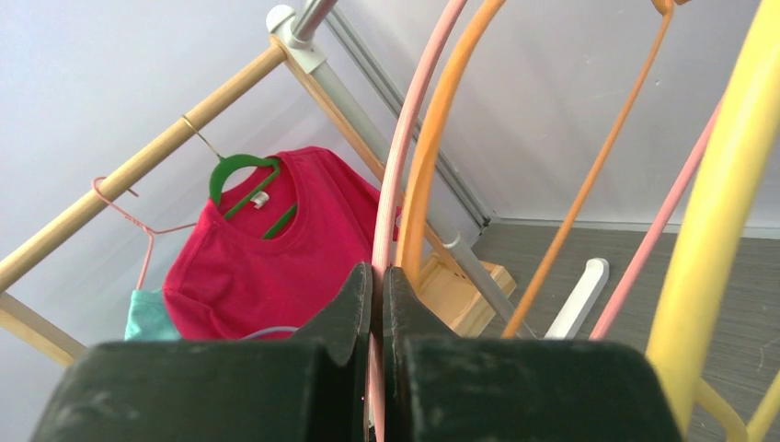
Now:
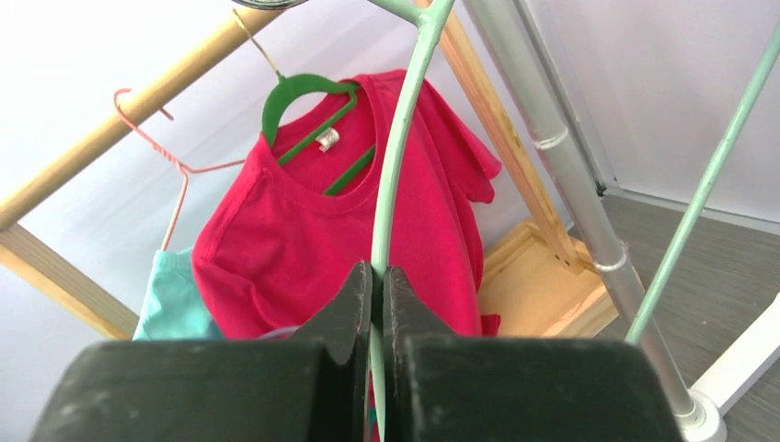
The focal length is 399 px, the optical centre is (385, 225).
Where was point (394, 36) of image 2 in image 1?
[305, 123]
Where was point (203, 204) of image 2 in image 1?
[161, 266]
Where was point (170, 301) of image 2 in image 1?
[147, 326]
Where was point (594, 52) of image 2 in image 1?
[451, 121]
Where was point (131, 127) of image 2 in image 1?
[107, 203]
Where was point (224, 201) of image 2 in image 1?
[185, 247]
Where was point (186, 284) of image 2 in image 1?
[158, 314]
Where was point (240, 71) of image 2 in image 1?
[187, 158]
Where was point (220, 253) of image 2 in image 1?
[184, 285]
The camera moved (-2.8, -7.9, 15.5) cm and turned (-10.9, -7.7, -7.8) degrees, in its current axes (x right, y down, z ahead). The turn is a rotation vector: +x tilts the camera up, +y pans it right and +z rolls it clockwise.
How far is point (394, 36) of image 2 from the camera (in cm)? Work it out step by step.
In image 1: (305, 123)
Lens distortion: small
Corrected for the turn = (305, 123) rotated by (10.9, 7.7, 7.8) degrees = (377, 32)
Parallax in x = 377 - 394 = -17 px
Pixels from centre = 377 - 385 = -8 px
Depth = (focal length * move right - pixels from centre * move ahead) / parallax = (399 * (-2.8) - (-8) * 15.5) / (-17) = (-1117.2 - (-124)) / (-17) = -993.2 / (-17) = 58.4 cm
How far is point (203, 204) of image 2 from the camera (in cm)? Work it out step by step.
In image 1: (161, 266)
Lens distortion: small
Corrected for the turn = (161, 266) rotated by (10.9, 7.7, 7.8) degrees = (228, 164)
Parallax in y = 164 - 204 = -40 px
Pixels from centre = 164 - 225 = -61 px
Depth = (focal length * move down - pixels from centre * move ahead) / parallax = (399 * (-7.9) - (-61) * 15.5) / (-40) = (-3152.1 - (-945.5)) / (-40) = -2206.6 / (-40) = 55.2 cm
